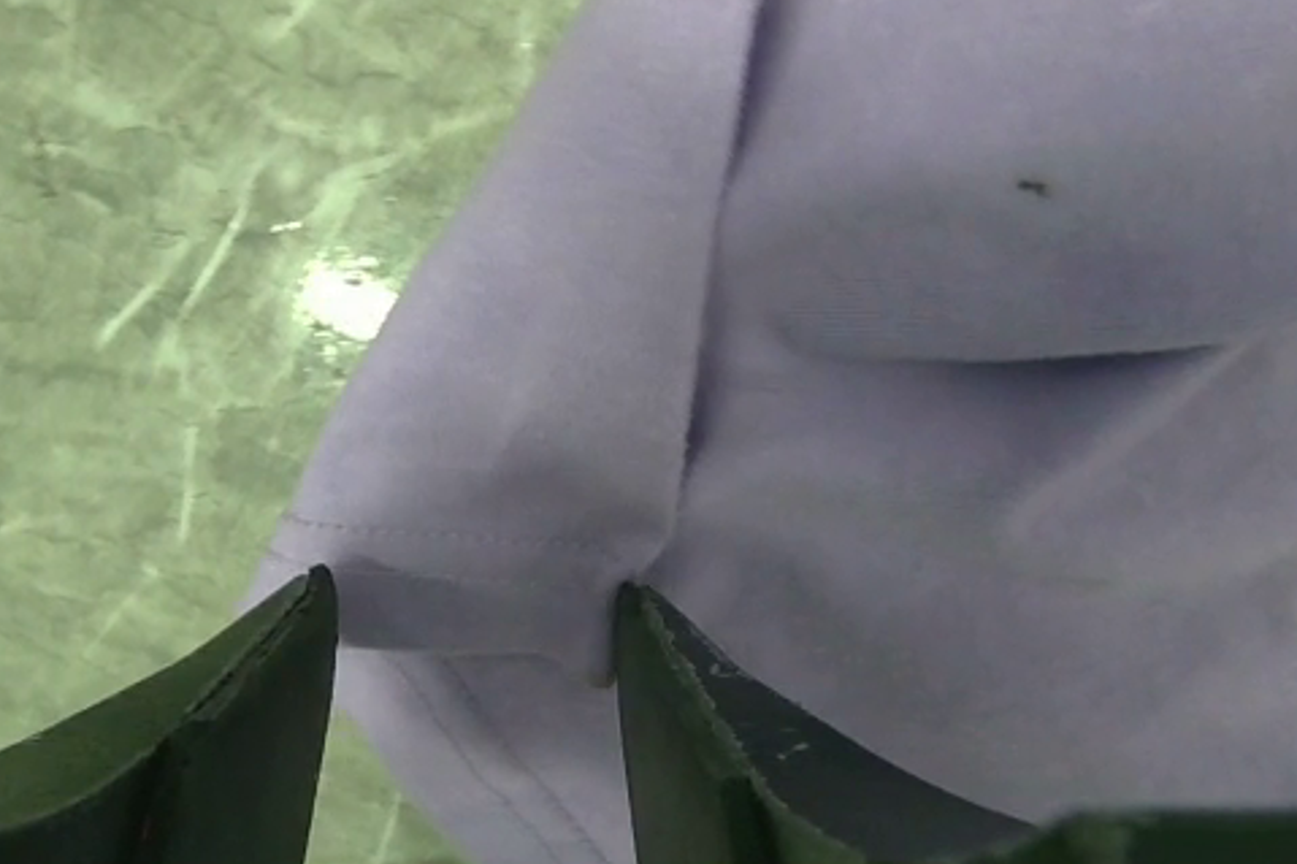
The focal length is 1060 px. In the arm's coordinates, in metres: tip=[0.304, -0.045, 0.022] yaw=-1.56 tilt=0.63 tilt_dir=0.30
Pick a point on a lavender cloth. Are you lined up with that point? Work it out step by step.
Lavender cloth: at (903, 296)
Where the gripper would land if lowered vertically: (475, 601)
Offset right in the image: about 0.052 m
Offset up in the image: about 0.045 m
Image right, in the arm's axes = (cos(yaw), sin(yaw)) = (cos(-1.56), sin(-1.56)) = (0.011, -1.000)
Image up, in the arm's axes = (-sin(yaw), cos(yaw)) = (1.000, 0.011)
Move = offset right * image right + offset up * image up = 0.052 * (0.011, -1.000) + 0.045 * (1.000, 0.011) = (0.046, -0.052) m
New position = tip + move = (0.304, -0.045) + (0.046, -0.052) = (0.350, -0.097) m
Distance to move = sqrt(0.046^2 + (-0.052)^2) = 0.069 m
Lined up (within 0.02 m)? 0.069 >= 0.02, so no
